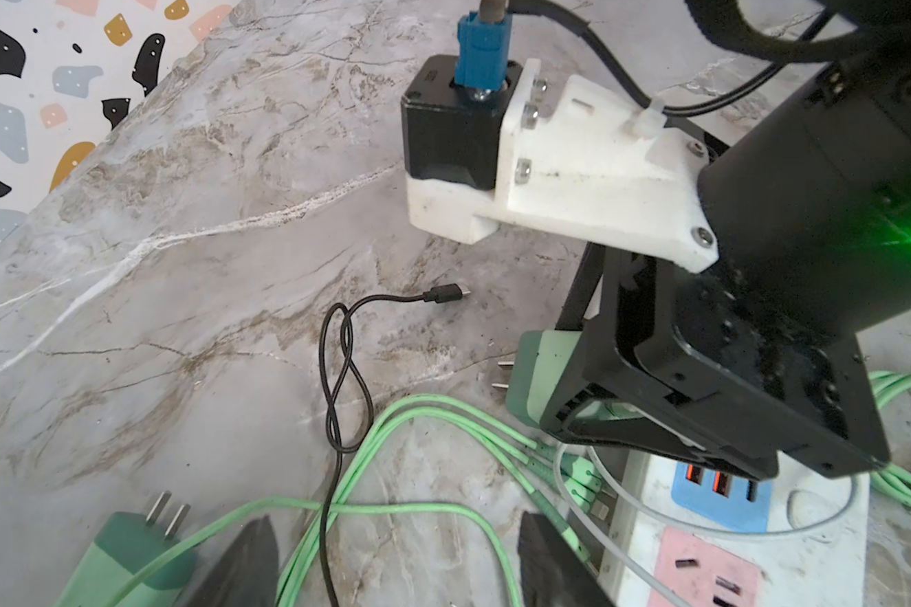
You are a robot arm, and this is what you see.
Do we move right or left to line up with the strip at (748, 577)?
right
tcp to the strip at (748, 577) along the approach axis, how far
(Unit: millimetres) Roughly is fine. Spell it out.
forty-two millimetres
